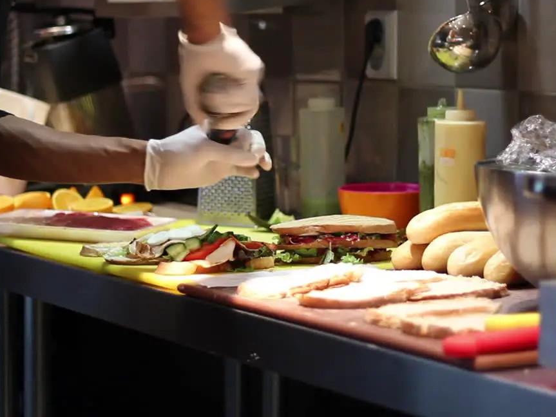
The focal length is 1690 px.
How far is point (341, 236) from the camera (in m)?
2.397
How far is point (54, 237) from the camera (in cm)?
263.3
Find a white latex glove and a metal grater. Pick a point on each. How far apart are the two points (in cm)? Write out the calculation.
White latex glove: pixel (201, 158), depth ≈ 239.7 cm
Metal grater: pixel (241, 188), depth ≈ 275.1 cm
Gap across the image ≈ 7.3 cm
Depth gap = 275.1 - 239.7 = 35.4 cm
Distance = √(gap across the image² + depth gap²) = √(7.3² + 35.4²) = 36.1 cm
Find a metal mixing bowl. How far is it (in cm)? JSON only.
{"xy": [527, 222], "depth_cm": 196.0}
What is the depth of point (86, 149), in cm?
245.9
